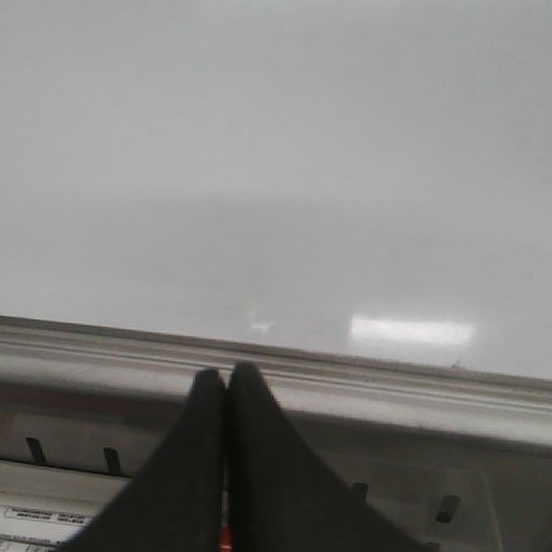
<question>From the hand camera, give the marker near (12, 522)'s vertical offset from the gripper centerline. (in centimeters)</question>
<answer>down: 15.5</answer>
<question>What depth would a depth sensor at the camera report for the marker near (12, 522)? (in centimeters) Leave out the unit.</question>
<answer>29.0</answer>
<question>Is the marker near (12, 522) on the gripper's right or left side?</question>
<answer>left</answer>
